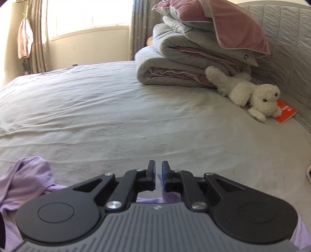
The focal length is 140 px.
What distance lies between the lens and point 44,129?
0.312 metres

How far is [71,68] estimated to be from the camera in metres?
1.048

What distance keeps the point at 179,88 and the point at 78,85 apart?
1.613 feet

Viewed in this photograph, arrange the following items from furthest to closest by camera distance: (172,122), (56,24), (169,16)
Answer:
(56,24) > (169,16) > (172,122)

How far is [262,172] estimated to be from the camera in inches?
8.96

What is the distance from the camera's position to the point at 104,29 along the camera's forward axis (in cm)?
178.3

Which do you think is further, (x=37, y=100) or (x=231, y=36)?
(x=37, y=100)

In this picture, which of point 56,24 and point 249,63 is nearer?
point 249,63

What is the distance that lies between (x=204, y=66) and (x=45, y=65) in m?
2.438

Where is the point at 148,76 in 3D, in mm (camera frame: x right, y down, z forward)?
(-38, -228, 599)

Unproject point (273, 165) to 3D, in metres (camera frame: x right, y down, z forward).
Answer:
(0.262, 0.083, 0.238)

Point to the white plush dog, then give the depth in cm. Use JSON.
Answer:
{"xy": [258, 96], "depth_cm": 40.7}

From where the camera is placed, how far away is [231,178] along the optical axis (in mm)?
222

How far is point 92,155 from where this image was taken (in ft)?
0.843

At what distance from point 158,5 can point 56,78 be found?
857mm

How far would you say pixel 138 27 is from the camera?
1765mm

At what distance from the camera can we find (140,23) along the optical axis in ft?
5.685

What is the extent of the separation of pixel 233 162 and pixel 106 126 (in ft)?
0.970
